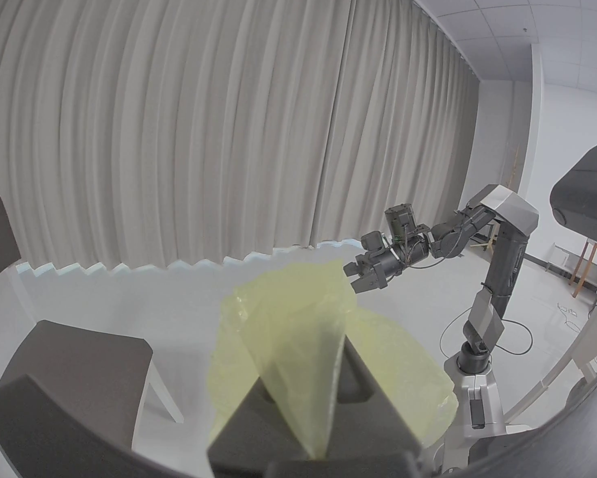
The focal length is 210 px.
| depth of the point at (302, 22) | 101cm |
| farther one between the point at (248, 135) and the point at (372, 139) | the point at (372, 139) |
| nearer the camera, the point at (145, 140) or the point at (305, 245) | the point at (145, 140) |
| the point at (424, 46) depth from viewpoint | 152cm |
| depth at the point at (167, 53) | 81cm |
